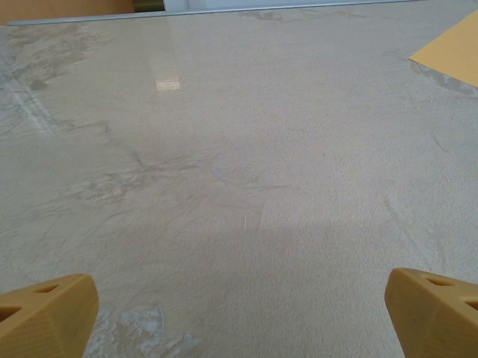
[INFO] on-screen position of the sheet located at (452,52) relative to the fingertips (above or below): above
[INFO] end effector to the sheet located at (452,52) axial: 0.25 m
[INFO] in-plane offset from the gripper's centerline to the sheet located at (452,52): 0.21 m to the right; 0.06 m up
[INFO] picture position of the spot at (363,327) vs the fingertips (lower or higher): lower
